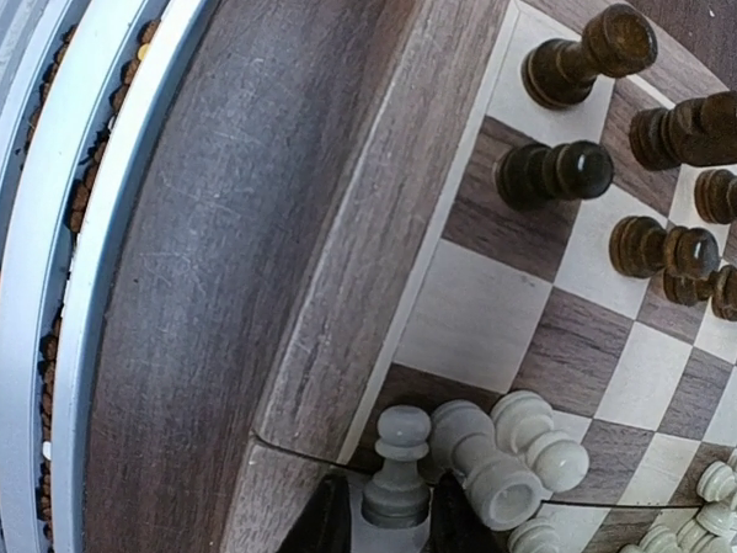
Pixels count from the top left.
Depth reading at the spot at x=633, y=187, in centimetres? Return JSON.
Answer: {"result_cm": 9.1}
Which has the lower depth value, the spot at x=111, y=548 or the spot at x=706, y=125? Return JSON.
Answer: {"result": "spot at x=706, y=125"}
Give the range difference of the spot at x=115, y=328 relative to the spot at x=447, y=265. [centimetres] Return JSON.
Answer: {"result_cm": 2.0}
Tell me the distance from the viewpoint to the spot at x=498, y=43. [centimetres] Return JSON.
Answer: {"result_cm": 8.3}
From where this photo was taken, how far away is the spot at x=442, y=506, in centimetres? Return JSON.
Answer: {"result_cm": 7.8}
